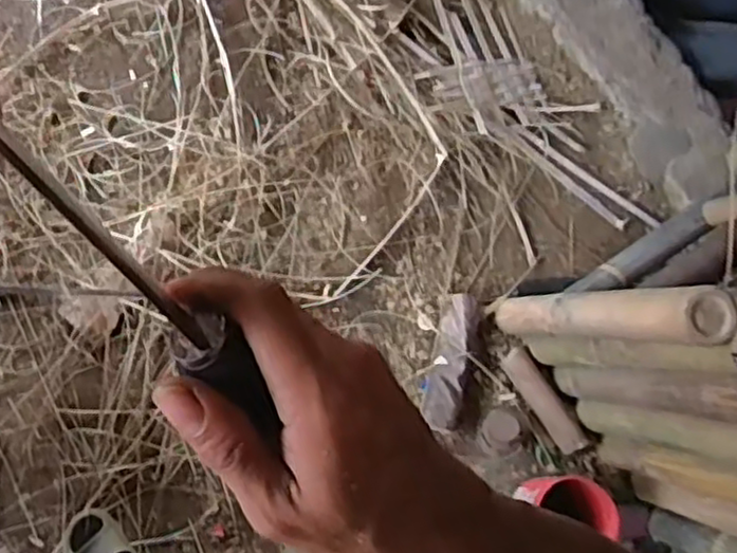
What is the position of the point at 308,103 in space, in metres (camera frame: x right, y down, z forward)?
(-0.134, -0.379, 1.643)

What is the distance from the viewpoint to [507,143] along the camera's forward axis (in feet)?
5.418

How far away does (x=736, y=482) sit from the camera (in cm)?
115.6

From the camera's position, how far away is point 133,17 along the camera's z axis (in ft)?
5.388

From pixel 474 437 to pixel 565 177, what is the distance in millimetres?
587

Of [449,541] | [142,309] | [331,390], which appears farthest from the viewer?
[142,309]

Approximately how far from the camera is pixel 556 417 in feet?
4.872

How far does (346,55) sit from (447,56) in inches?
8.72

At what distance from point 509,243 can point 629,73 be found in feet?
1.548

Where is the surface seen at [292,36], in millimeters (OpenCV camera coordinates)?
(-171, -531, 1664)

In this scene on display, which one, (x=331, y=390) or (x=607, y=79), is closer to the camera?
(x=331, y=390)

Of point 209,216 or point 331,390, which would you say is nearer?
point 331,390

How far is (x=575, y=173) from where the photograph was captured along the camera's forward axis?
5.456ft

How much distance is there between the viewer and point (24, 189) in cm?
149.9

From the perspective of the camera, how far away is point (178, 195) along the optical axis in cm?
150.8

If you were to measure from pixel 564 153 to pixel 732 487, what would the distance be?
2.510ft

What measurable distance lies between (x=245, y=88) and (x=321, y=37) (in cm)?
20.2

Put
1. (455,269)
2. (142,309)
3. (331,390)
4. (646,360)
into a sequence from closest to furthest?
(331,390) < (646,360) < (142,309) < (455,269)

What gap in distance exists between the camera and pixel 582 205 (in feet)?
5.419

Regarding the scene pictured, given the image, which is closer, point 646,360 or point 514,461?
point 646,360

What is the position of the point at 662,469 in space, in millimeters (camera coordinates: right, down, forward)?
(496, 331, 1349)

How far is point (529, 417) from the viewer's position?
4.924ft

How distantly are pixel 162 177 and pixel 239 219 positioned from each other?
182mm
